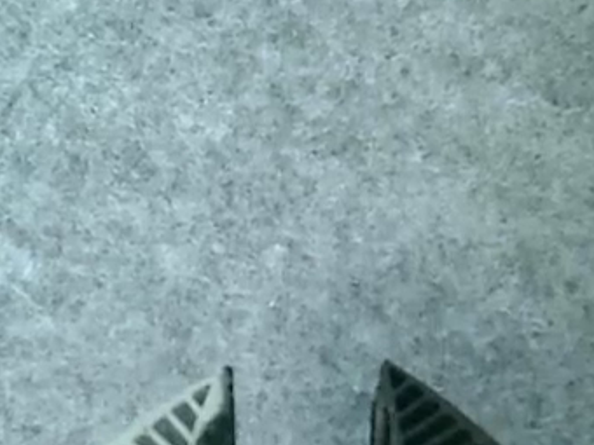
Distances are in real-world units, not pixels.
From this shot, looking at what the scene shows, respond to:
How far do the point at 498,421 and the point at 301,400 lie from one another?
37 millimetres

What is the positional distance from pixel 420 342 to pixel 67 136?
0.253 ft

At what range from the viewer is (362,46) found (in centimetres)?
15.0

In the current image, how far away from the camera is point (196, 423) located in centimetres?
10.9

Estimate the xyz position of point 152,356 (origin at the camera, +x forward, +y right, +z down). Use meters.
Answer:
(0.149, -0.027, 0.026)

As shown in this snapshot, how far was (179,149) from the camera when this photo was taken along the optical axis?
0.151 meters

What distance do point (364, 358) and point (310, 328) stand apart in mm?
12

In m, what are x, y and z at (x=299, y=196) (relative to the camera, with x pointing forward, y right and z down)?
(0.149, 0.001, -0.005)

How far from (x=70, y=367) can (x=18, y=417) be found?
14mm

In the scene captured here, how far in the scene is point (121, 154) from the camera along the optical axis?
152 millimetres

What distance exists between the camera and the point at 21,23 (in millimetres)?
154

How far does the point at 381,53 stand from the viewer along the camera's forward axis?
150mm

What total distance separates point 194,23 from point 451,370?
81 mm

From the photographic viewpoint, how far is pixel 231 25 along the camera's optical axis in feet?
0.498

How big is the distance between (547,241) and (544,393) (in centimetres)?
2.8

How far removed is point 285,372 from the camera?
0.483 feet

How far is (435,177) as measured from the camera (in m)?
0.148

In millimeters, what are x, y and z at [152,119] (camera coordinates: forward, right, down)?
(152, -27, -19)
